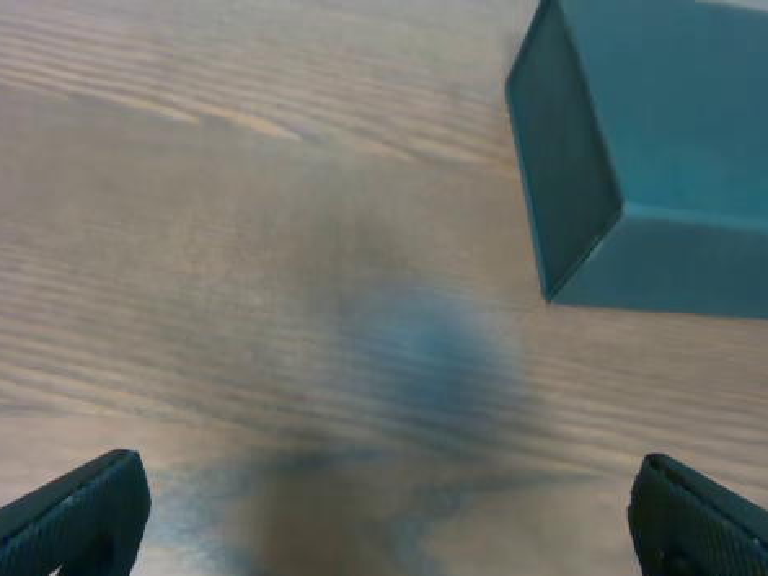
Q: So is the box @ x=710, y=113 left of the fingers, or right of them? Format: JSON
A: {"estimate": "right"}
Q: In the eye-in-hand camera, how far vertically is the box from the gripper's approach line in inches? Format: JSON Positive means down.
A: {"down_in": -1.5}
